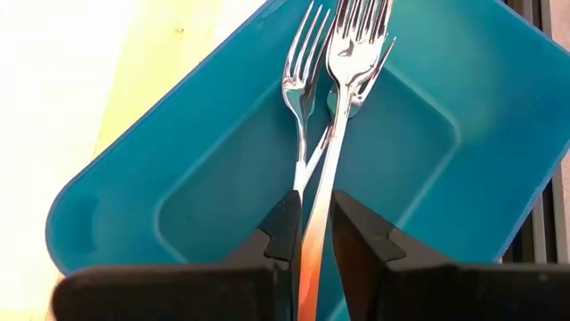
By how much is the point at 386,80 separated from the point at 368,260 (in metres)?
0.143

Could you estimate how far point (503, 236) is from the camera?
3.97 inches

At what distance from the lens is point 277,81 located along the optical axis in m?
0.168

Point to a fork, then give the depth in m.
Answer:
[343,106], 0.138 m

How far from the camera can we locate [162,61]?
171 millimetres

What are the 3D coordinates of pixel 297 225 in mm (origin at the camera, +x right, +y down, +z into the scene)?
(4, 18, 77)

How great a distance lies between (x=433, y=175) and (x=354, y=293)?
120mm

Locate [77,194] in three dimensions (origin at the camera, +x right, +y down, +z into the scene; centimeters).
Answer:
(-6.9, 1.2, 9.6)

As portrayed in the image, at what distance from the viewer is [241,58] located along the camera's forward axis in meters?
0.124

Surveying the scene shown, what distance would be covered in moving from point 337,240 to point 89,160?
0.461 feet

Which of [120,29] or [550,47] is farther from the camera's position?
[120,29]

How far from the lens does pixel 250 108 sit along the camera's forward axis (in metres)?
0.165

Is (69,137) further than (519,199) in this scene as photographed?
Yes

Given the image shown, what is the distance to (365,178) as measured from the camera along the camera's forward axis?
0.167m

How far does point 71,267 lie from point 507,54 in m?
0.198

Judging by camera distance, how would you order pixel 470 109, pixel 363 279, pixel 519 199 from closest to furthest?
pixel 363 279 → pixel 519 199 → pixel 470 109

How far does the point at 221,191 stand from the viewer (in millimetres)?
157

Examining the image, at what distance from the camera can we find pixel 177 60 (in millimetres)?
172
